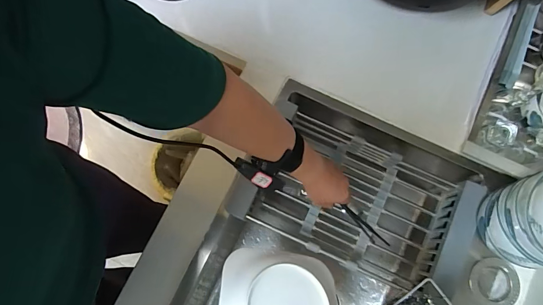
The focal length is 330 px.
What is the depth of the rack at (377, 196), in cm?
58.5
